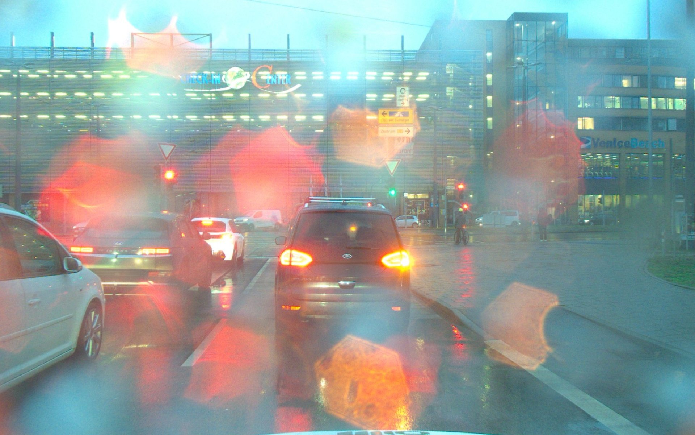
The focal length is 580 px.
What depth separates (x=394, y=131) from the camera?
88.0ft

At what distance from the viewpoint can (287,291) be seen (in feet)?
23.2

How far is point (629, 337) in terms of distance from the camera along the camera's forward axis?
7.62 m

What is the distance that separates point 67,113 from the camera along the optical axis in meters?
79.3

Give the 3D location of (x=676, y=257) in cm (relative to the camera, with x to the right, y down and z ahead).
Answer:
(947, 120, 1712)

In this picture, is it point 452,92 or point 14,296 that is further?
point 452,92

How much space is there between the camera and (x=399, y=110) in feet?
87.9

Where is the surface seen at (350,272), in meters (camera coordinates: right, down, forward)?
(-0.04, 0.68, 7.12)

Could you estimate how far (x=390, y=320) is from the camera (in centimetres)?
717

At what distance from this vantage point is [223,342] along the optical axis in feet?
23.1

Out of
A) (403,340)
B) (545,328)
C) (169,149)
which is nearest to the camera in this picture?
(403,340)

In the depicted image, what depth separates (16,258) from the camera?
449 cm

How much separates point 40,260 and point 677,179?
55.9ft

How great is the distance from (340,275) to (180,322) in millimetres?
3205

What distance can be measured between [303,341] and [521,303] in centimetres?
480

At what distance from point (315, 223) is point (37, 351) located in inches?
131

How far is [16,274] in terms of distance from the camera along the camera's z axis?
14.8 ft

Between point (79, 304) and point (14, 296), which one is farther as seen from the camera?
point (79, 304)

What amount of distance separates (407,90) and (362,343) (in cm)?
2109

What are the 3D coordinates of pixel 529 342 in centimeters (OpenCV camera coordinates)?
(226, 157, 750)

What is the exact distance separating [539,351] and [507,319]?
75.3 inches

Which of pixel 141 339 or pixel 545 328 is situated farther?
pixel 141 339

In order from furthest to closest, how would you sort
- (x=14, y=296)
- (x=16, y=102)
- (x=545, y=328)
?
(x=16, y=102)
(x=545, y=328)
(x=14, y=296)
